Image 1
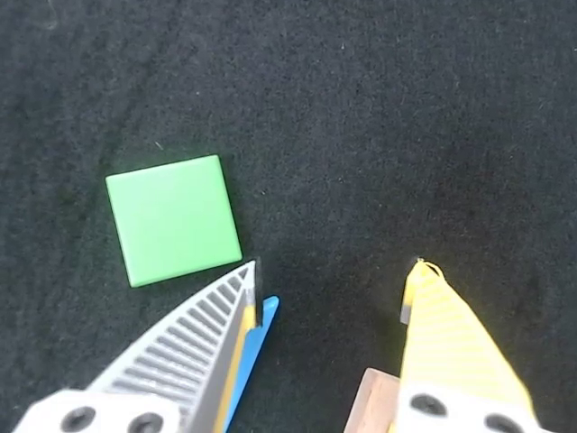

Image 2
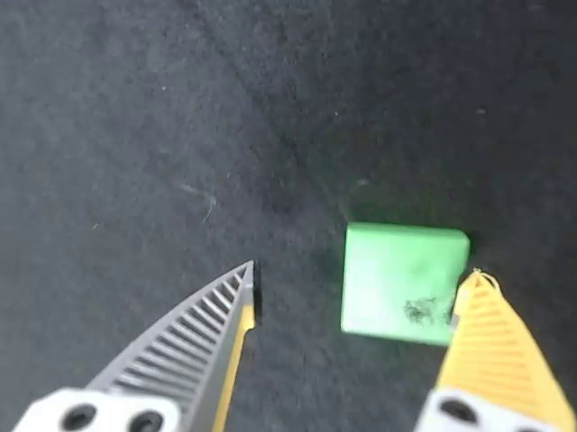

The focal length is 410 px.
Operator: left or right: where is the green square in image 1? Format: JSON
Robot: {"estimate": "left"}
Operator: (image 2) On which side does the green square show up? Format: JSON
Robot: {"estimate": "right"}
